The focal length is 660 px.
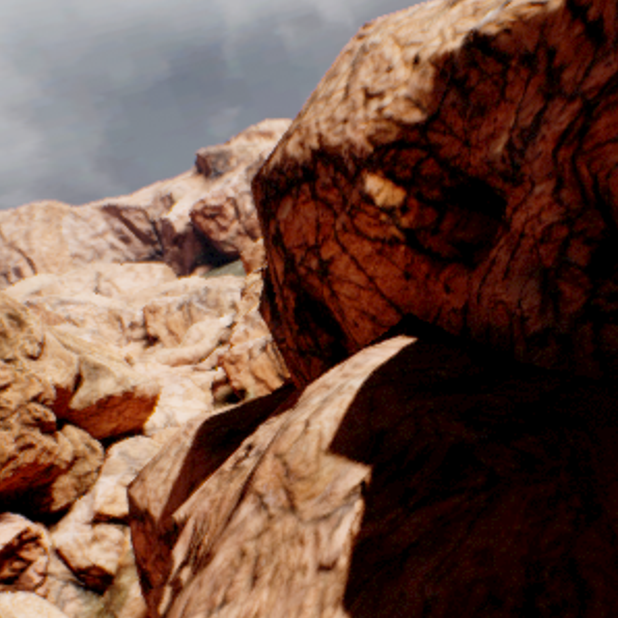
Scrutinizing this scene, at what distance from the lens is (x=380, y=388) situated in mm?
10344

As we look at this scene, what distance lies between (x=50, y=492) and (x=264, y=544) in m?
40.9

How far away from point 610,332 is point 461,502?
3.95 meters

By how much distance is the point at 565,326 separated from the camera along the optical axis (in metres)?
9.98

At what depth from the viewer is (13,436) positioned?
135 feet

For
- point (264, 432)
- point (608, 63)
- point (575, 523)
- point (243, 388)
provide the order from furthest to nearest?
point (243, 388)
point (264, 432)
point (608, 63)
point (575, 523)

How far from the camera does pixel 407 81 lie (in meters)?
14.0

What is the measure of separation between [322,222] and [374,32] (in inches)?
178

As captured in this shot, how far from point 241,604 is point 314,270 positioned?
909 cm

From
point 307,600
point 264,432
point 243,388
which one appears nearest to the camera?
point 307,600

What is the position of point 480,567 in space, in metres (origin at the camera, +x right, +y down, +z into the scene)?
(1.78, 2.70, 6.46)

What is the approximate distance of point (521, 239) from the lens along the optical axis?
11263 millimetres

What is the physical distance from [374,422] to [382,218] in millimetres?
5808

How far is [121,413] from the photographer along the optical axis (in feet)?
163

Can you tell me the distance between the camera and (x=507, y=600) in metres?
5.95

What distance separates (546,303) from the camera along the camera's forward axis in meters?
10.5

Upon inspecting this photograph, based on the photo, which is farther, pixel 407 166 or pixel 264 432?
pixel 264 432

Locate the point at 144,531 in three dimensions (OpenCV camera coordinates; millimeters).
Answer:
(-6119, 8517, 25538)

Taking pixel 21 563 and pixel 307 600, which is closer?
pixel 307 600

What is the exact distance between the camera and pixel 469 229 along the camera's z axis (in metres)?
13.4

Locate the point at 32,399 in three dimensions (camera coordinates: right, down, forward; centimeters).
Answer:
(-1601, 570, 4258)

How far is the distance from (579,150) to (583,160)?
22 cm

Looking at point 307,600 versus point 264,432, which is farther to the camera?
point 264,432
